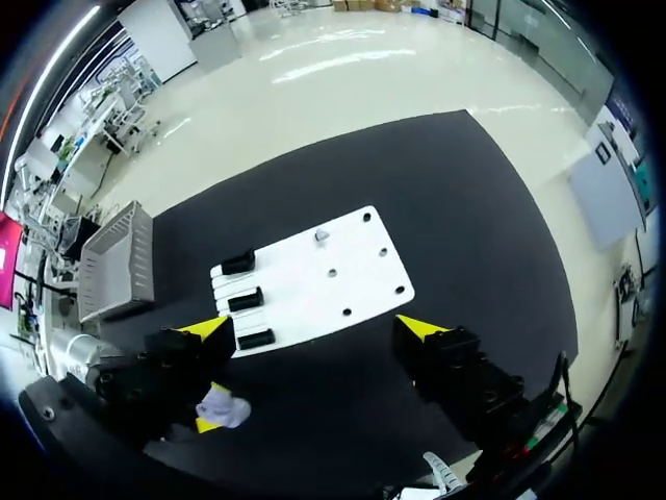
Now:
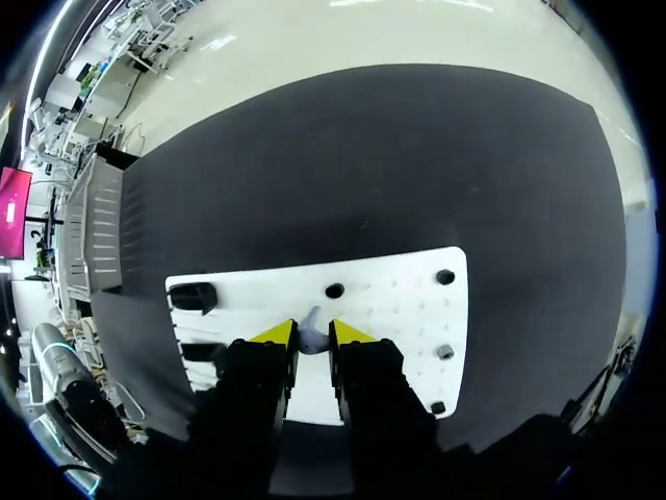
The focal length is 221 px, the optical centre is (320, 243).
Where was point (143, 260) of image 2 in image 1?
[183, 269]
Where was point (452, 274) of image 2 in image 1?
[369, 214]
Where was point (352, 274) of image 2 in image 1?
[325, 229]
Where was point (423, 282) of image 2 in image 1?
[358, 224]
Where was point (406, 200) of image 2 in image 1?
[342, 195]
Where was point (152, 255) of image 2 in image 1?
[194, 262]
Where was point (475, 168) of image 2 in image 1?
[372, 174]
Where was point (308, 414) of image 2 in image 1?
[322, 325]
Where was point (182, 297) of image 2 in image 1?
[235, 264]
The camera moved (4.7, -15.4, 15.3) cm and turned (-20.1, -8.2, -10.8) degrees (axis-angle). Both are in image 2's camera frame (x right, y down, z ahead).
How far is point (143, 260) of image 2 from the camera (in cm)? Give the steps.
Same point in image 1: (183, 269)
Lens distortion: too large to triangulate
Estimated depth ≈ 23.7 cm
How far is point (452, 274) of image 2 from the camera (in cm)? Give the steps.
Same point in image 1: (369, 214)
Lens distortion: too large to triangulate
Estimated depth ≈ 12.9 cm
